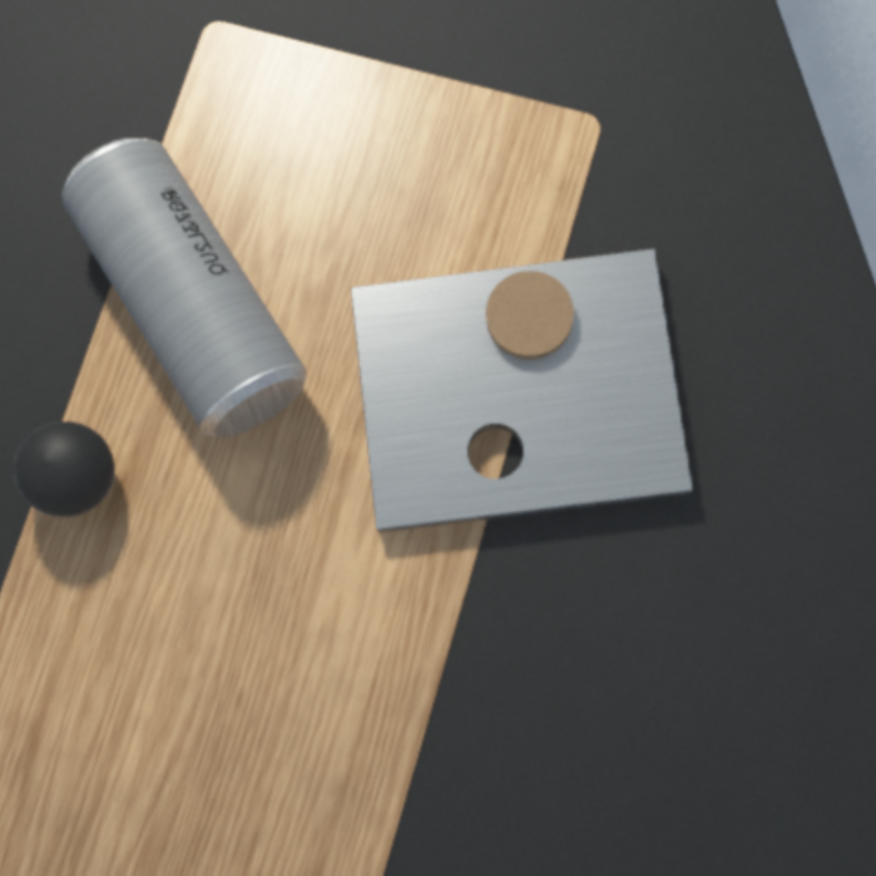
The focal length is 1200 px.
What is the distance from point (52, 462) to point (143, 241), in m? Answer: 0.102
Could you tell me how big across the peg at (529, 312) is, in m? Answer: 0.040
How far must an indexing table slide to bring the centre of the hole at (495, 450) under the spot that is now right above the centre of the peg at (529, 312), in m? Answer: 0.063
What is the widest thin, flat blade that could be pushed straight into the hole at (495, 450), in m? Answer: 0.025
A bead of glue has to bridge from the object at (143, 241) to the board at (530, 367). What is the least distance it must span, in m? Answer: 0.024
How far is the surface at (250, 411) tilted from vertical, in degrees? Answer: 0
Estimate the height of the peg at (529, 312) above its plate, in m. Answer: 0.008
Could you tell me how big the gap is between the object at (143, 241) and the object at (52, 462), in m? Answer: 0.039
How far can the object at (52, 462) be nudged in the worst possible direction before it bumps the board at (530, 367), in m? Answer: 0.113
